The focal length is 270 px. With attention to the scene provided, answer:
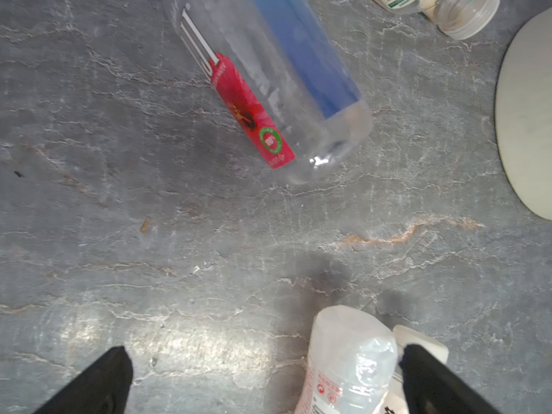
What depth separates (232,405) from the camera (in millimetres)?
204

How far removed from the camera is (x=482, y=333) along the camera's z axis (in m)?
0.30

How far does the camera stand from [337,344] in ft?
0.58

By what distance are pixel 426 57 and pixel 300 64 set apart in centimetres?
18.1

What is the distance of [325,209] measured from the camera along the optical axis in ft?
0.75

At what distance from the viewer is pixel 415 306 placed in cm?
26.7

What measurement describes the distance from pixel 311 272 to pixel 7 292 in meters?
0.20

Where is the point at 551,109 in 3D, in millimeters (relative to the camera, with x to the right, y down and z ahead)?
(240, -80, 256)

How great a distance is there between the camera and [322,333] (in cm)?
18.6

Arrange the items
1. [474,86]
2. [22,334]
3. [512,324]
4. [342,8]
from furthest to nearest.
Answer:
1. [512,324]
2. [474,86]
3. [342,8]
4. [22,334]

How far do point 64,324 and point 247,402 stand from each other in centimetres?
13.9

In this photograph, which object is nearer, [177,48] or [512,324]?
[177,48]

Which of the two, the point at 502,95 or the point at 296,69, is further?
the point at 502,95

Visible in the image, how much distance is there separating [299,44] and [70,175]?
6.09 inches

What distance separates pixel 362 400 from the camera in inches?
6.73

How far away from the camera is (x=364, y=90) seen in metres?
0.24

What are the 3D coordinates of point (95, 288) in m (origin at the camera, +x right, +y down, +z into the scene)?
(-0.117, 0.049, 0.169)

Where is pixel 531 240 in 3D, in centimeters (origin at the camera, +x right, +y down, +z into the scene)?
(28.8, 3.6, 32.8)

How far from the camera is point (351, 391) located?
0.17 meters

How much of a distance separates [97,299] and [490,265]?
36.7cm

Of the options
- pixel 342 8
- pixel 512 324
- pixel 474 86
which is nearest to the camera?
pixel 342 8

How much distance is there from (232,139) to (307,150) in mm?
69

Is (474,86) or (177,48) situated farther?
(474,86)
